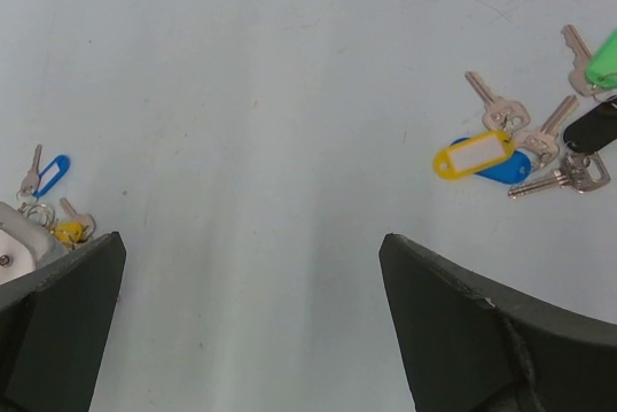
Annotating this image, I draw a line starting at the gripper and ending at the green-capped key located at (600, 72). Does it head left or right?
Right
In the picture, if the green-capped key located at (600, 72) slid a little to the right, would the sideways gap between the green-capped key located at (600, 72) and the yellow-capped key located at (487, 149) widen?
Yes
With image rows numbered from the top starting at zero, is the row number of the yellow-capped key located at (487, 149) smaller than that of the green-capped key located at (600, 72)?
No
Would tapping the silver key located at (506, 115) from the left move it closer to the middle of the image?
No
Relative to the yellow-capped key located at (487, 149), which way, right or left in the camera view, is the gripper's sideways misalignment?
Left
